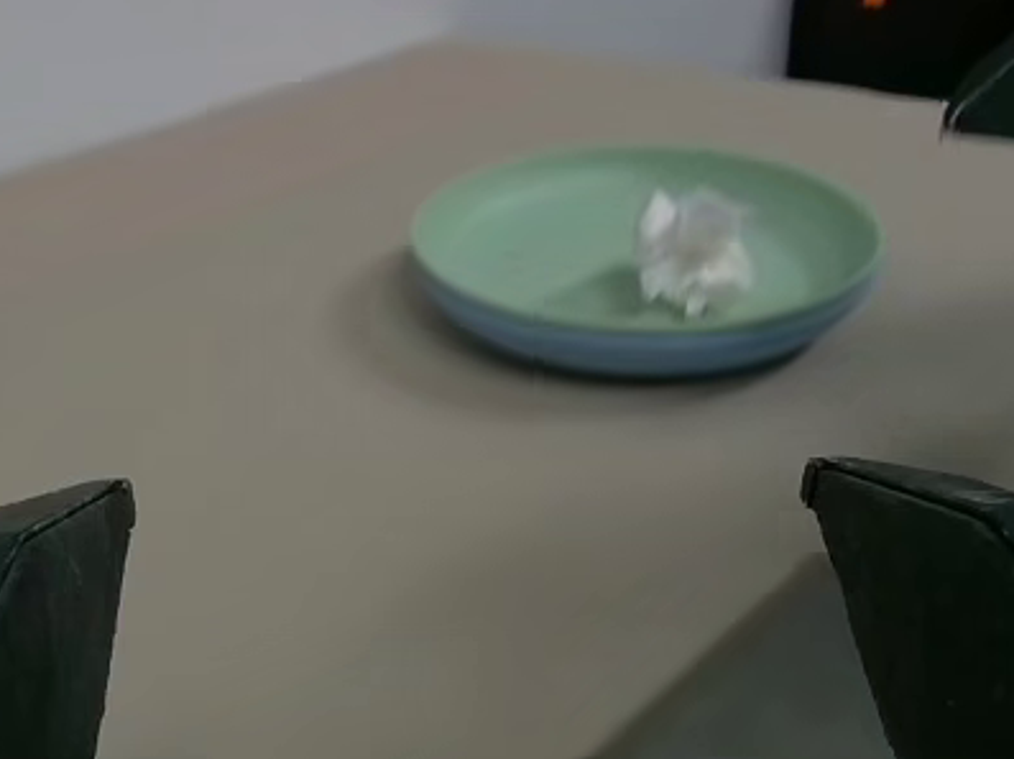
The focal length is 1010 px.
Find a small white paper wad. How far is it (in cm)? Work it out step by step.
Pixel: (690, 249)
Endpoints: (636, 257), (746, 249)
Apparent span = √((746 − 636)² + (257 − 249)²) = 110 px
Physical span ≈ 4.3 cm
Depth = focal length × physical span / apparent span = 1010 × 4.3 / 110 = 39.5 cm
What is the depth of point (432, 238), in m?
0.431
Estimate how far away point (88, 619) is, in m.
0.089
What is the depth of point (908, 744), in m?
0.084
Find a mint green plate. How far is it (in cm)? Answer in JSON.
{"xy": [575, 249], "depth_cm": 43.1}
